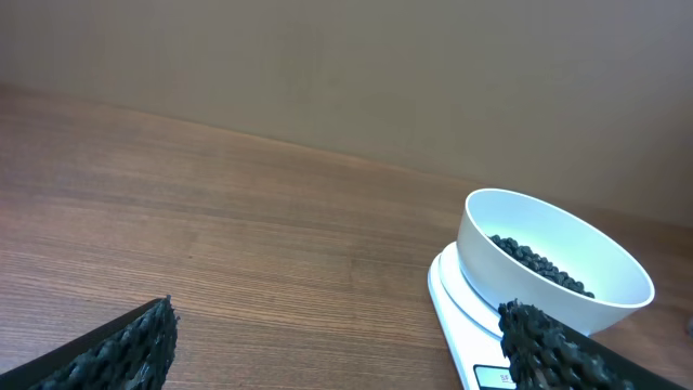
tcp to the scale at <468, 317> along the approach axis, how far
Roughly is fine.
about 17 cm
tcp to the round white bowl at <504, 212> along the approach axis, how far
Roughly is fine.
about 27 cm
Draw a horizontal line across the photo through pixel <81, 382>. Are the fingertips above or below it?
above
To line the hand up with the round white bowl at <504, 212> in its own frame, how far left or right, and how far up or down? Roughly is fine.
17 cm to the right, then 12 cm down
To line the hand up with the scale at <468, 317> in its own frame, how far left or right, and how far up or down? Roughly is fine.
11 cm to the right, then 17 cm down
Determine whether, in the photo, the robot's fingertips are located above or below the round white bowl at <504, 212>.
below
